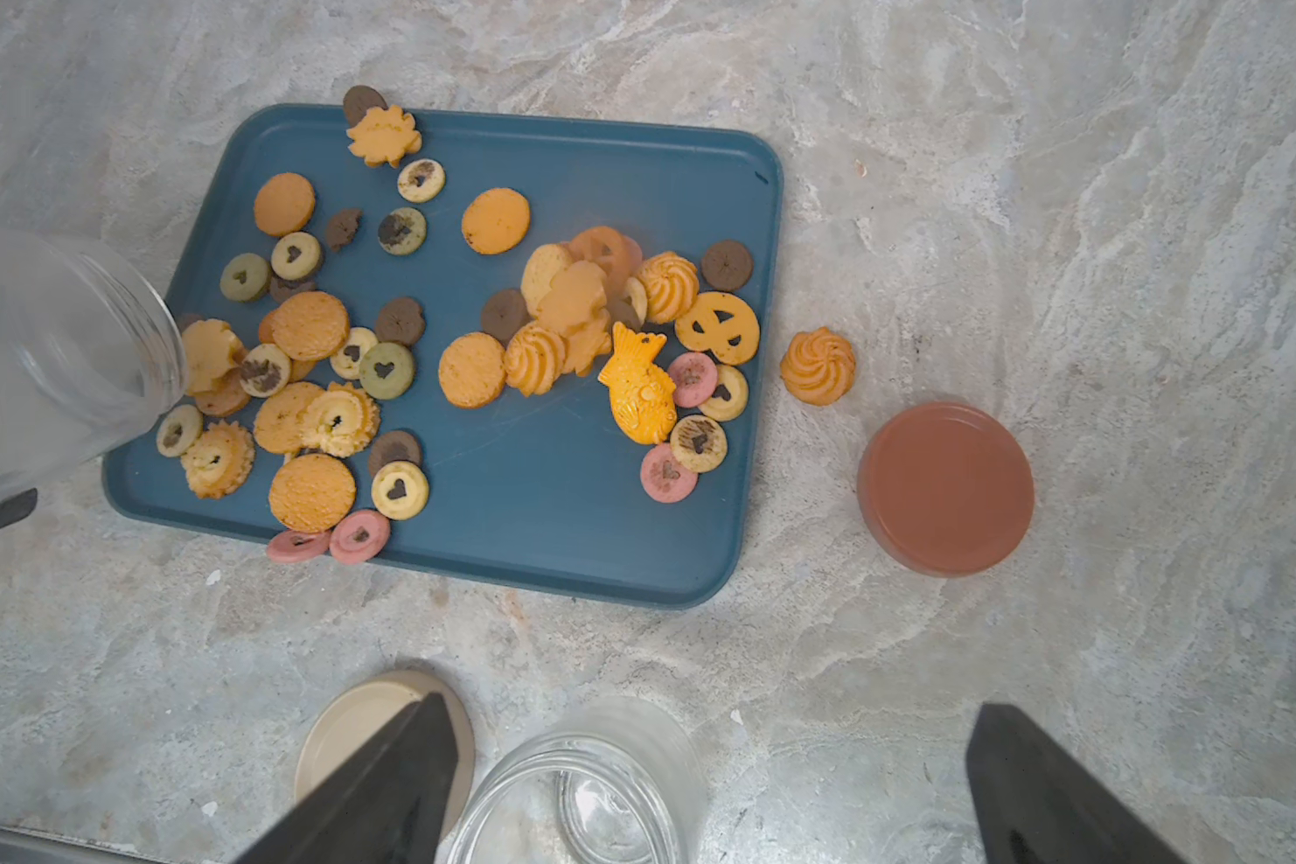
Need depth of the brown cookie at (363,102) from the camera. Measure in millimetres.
about 394 millimetres

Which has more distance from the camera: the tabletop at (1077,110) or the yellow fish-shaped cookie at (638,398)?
the tabletop

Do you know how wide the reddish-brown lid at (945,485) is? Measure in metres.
about 0.086 metres

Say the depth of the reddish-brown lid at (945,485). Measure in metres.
about 0.296 metres

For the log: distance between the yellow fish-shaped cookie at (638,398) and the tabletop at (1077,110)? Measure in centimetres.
about 31.7 centimetres

